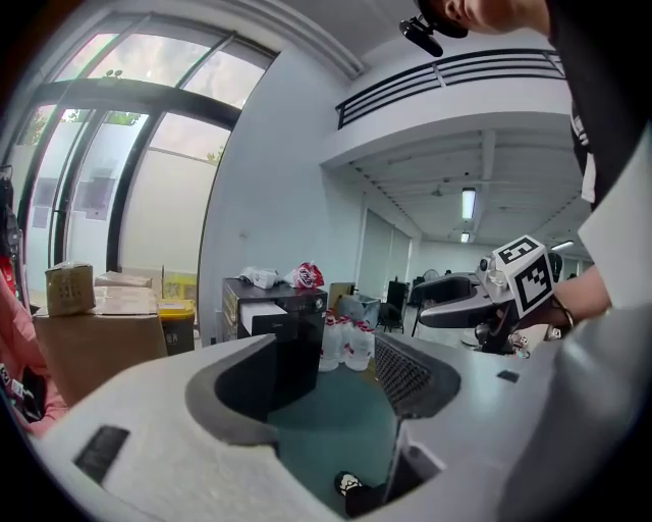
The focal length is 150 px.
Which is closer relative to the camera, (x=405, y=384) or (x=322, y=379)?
(x=405, y=384)

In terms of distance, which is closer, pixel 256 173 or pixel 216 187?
pixel 216 187

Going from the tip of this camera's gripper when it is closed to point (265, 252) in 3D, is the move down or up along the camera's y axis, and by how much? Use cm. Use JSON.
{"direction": "up", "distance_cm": 13.7}

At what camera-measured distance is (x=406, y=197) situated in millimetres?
3125

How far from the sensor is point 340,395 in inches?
39.47

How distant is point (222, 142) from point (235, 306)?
6.504ft

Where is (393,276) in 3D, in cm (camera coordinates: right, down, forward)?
(214.4, 52.9, 455.0)

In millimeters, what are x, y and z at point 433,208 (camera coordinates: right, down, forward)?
(2695, -1284, 3254)

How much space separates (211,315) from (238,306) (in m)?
0.958

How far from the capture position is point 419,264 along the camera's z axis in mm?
5363

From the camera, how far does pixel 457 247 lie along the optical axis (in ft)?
14.519

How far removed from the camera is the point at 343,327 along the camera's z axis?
1.532 m

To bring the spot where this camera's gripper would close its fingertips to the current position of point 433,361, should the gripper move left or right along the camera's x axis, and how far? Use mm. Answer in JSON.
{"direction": "right", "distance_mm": 47}

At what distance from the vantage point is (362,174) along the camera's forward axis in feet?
8.556

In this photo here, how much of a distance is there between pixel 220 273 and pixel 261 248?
1.614 ft

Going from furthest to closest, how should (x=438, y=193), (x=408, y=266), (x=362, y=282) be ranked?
(x=408, y=266) > (x=362, y=282) > (x=438, y=193)

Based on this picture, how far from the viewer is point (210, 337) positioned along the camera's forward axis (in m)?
1.208

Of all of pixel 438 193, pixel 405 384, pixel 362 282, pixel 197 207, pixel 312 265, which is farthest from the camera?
pixel 362 282

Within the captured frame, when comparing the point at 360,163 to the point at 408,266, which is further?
the point at 408,266

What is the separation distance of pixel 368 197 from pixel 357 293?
76.77 inches

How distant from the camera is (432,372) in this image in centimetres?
5.5

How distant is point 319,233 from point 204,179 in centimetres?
158.2

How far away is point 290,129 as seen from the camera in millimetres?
1612

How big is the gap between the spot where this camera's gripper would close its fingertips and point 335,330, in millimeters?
1400

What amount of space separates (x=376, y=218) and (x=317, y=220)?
6.547ft

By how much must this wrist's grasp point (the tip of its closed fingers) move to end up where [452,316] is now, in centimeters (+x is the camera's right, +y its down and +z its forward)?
(15.4, 1.8, 4.5)

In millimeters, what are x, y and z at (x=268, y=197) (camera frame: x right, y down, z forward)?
(-628, -695, 1573)
